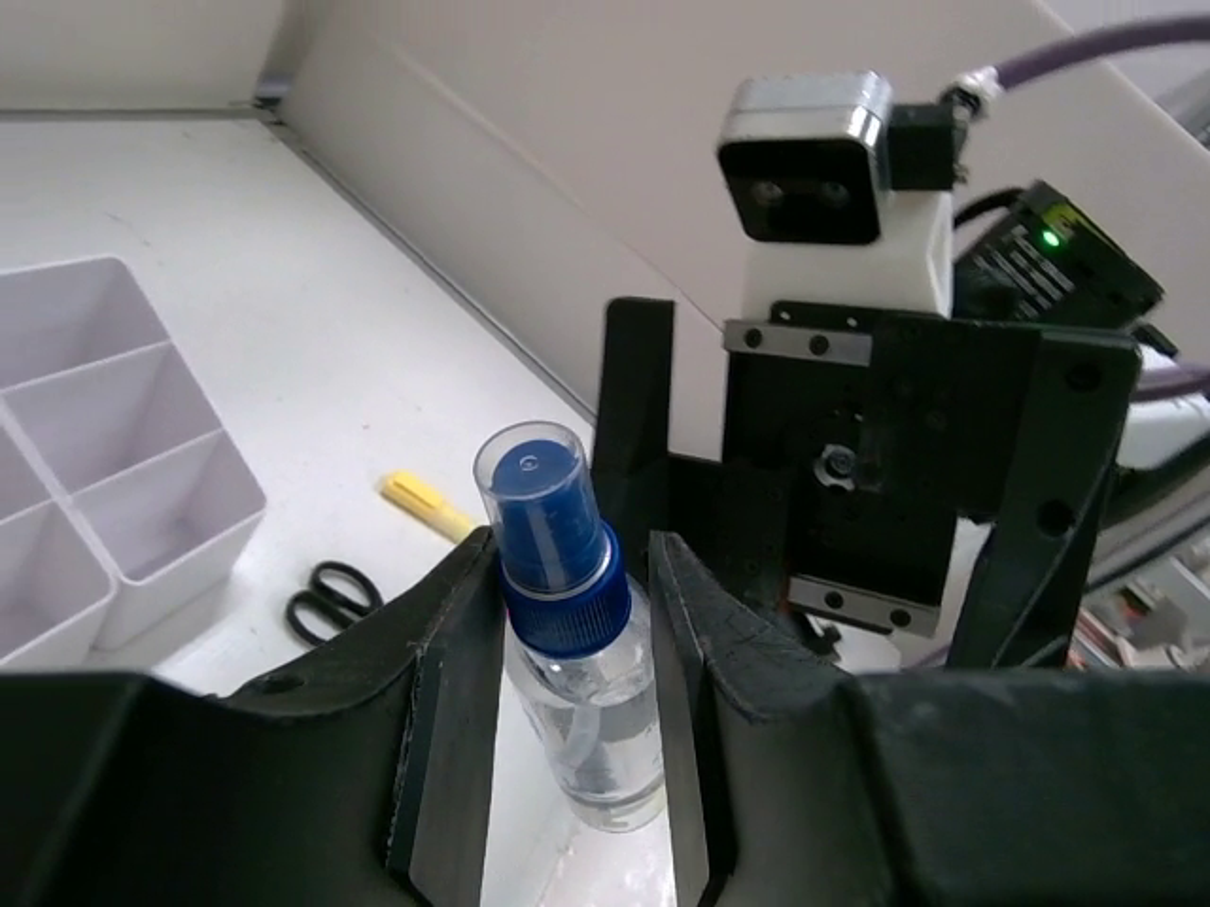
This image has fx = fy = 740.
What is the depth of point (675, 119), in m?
0.74
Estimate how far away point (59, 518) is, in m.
0.34
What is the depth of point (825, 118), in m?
0.18
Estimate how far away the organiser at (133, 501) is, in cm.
40.4
